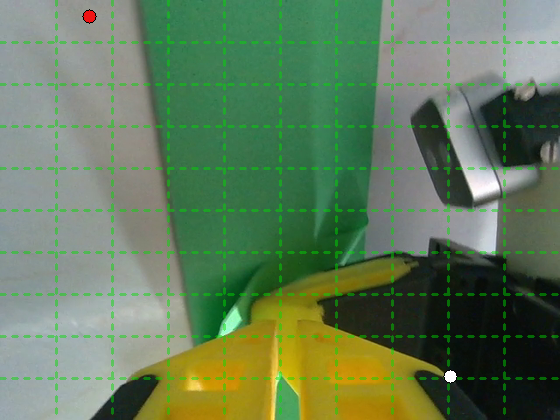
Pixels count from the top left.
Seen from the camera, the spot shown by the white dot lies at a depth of 113 mm.
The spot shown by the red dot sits 79 mm from the camera.
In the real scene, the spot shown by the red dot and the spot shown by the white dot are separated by 146 mm, point to point.
